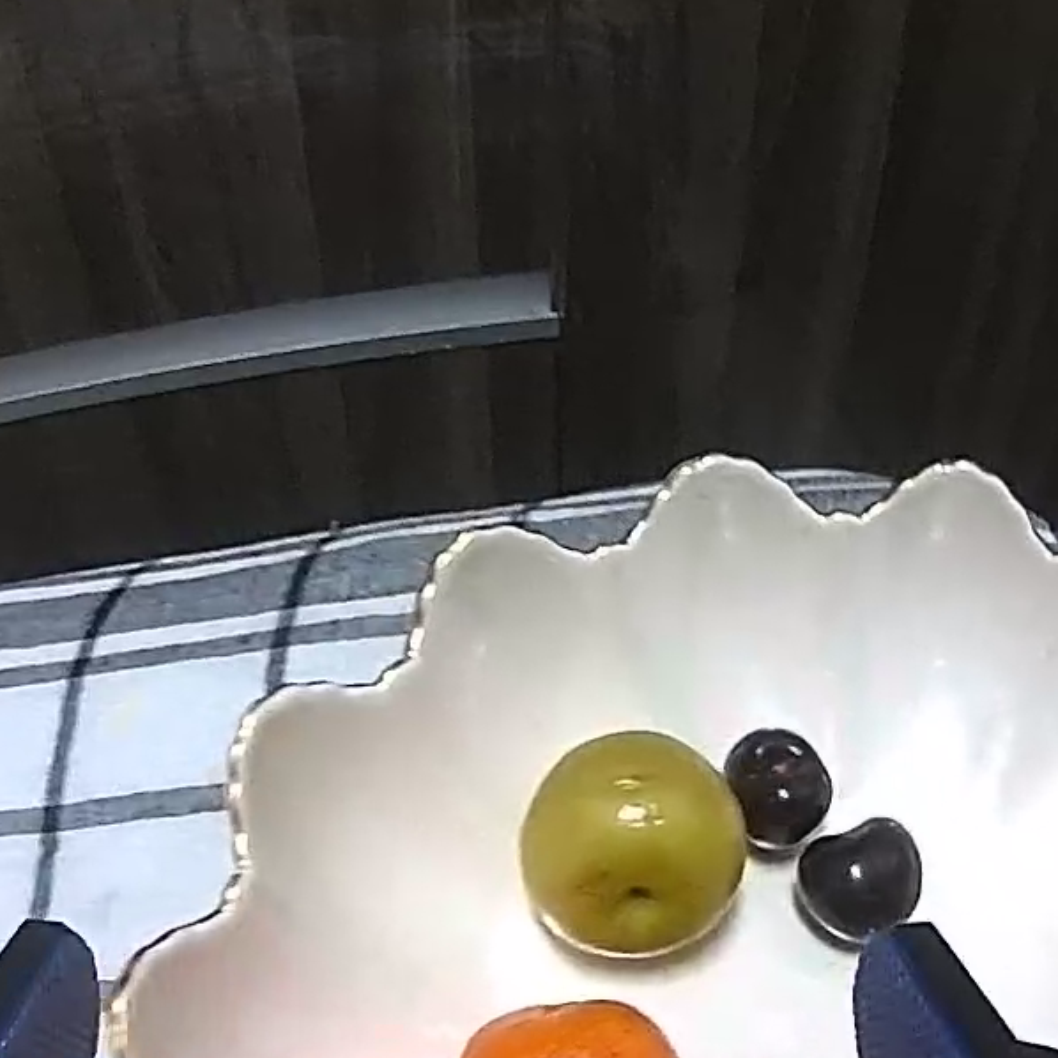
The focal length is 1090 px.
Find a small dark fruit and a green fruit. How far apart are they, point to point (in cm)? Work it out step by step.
Small dark fruit: pixel (777, 777), depth ≈ 23.9 cm
Green fruit: pixel (630, 841), depth ≈ 21.3 cm
Offset across the image ≈ 3.9 cm
Depth offset = 23.9 − 21.3 = 2.6 cm
Total distance = √(offset across the image² + depth offset²) = √(3.9² + 2.6²) = 4.7 cm
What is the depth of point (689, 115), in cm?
47.6
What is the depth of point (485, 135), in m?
0.47
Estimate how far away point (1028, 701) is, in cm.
24.7
